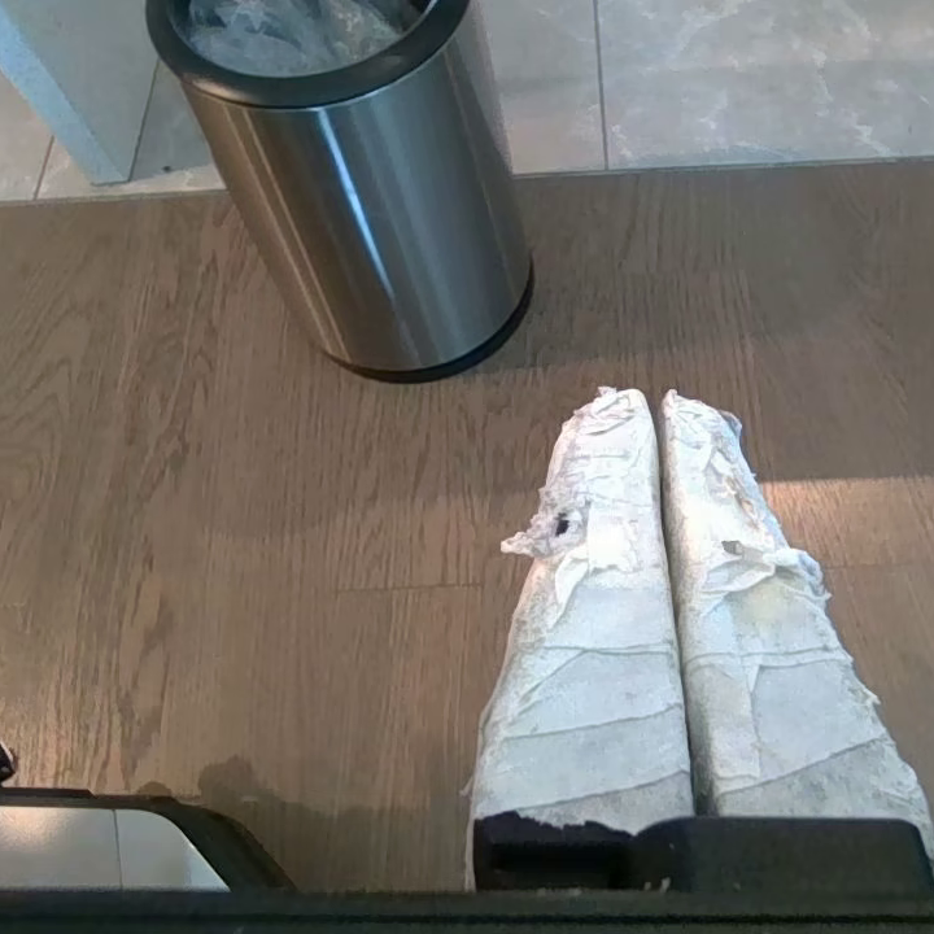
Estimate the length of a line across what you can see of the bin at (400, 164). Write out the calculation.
Actual span ~ 20.5 cm
Edges: (232, 203), (502, 142)
Apparent span = sqrt((502 - 232)**2 + (203 - 142)**2) = 277 px
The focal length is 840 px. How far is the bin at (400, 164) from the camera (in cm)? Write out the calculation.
Depth = focal length * actual span / apparent span = 840 * 20.5 / 277 = 62.2 cm
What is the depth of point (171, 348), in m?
0.806
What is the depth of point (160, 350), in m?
0.804
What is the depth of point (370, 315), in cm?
69.1
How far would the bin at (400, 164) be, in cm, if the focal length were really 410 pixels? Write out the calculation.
Depth = focal length * actual span / apparent span = 410 * 20.5 / 277 = 30.3 cm
